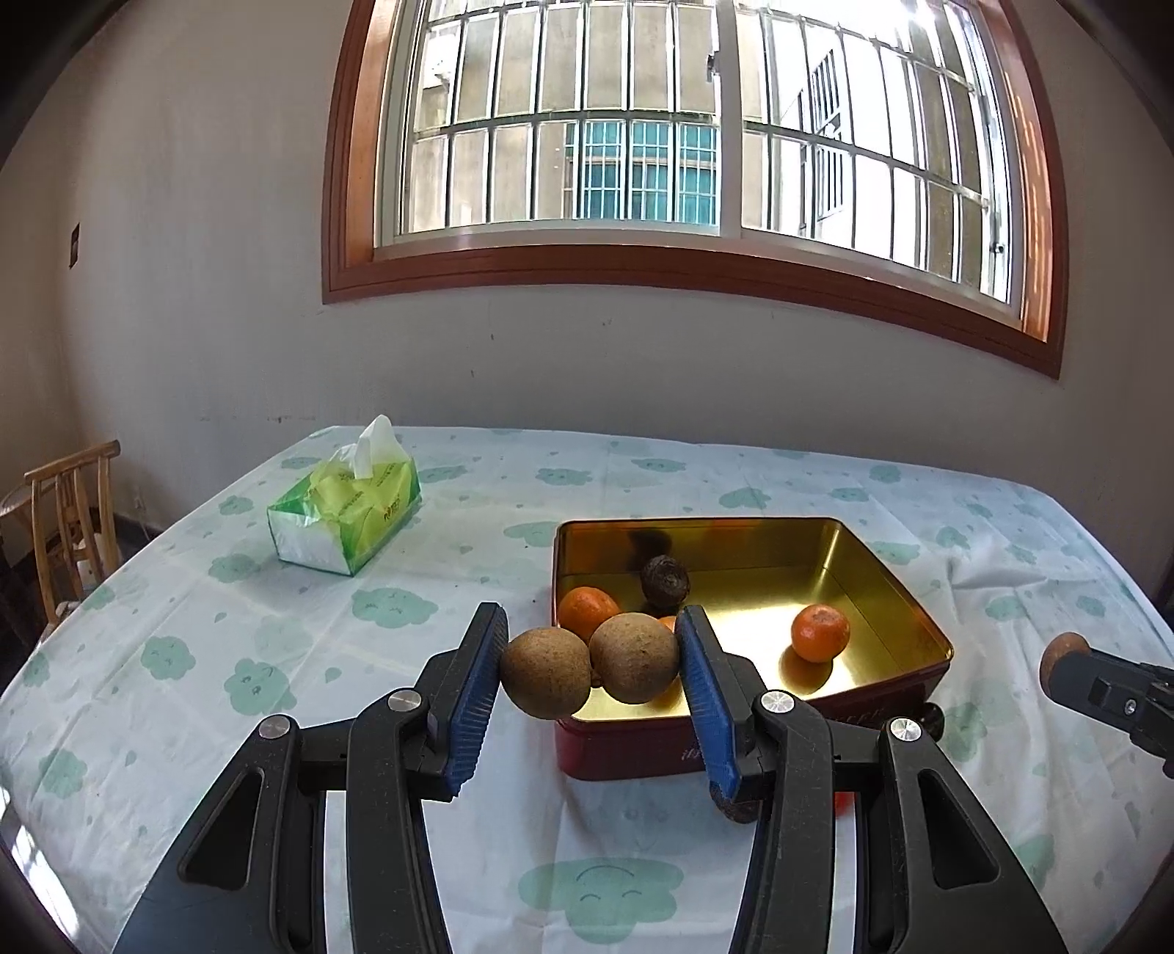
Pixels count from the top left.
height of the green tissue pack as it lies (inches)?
3.3 inches
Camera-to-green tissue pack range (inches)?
12.7 inches
